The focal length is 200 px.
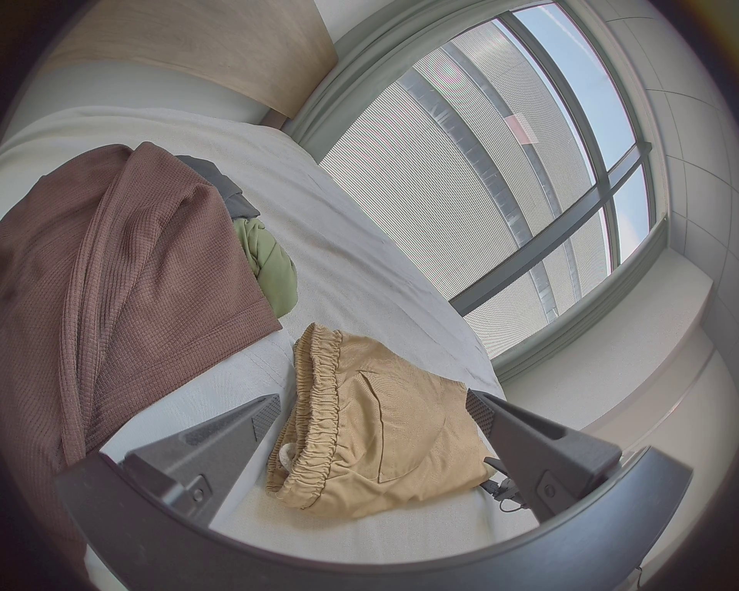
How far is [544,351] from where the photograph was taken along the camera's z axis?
4.638 ft

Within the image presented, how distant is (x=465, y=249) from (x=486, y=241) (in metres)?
0.162

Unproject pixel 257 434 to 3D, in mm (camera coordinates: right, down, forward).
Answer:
(-47, 58, 66)

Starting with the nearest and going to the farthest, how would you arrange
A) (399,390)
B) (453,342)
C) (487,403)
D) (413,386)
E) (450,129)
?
(487,403) → (399,390) → (413,386) → (453,342) → (450,129)

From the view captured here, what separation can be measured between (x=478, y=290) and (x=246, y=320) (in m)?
1.514

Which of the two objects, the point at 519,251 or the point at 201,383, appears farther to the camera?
the point at 519,251

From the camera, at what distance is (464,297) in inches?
55.70

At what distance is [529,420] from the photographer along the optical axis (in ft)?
0.166

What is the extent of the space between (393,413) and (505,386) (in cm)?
210.2

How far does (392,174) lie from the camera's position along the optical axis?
3.333 ft

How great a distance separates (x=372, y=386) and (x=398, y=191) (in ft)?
3.719

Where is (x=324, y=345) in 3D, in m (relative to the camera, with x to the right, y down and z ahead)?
(-0.040, 0.045, 0.175)

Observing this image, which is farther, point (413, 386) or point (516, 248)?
point (516, 248)

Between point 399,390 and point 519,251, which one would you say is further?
point 519,251

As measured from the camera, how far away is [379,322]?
39.2cm

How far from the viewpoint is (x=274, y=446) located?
0.393 ft

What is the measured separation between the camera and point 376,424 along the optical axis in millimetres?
162

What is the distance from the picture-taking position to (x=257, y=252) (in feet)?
0.619

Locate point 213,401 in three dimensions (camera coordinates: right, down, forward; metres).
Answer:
(-0.101, 0.068, 0.099)

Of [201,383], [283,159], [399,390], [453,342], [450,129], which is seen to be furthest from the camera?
[450,129]

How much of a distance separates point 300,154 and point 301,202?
51.5 cm

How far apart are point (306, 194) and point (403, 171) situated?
2.472ft

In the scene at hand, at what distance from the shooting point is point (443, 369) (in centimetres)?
49.7
